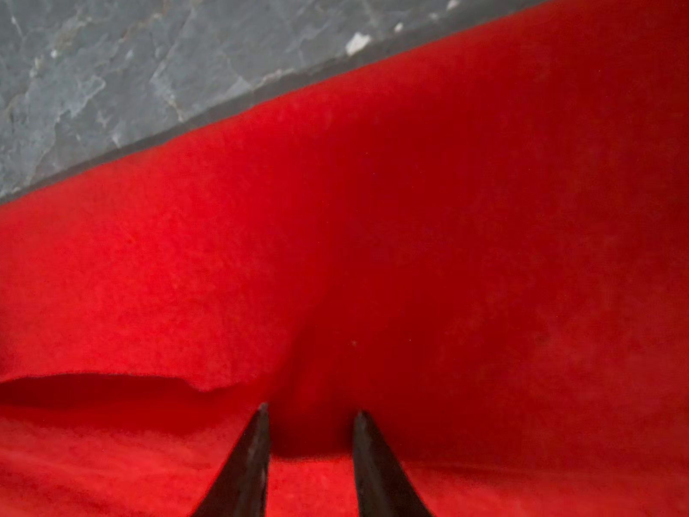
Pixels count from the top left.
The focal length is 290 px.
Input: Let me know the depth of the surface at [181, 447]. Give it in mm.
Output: around 107mm
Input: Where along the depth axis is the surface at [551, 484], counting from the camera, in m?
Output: around 0.088m
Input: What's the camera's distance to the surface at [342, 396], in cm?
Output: around 9.5cm
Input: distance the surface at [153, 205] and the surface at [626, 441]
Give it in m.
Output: around 0.149m
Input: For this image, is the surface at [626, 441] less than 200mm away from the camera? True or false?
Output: true
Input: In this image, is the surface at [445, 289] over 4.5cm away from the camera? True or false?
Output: true
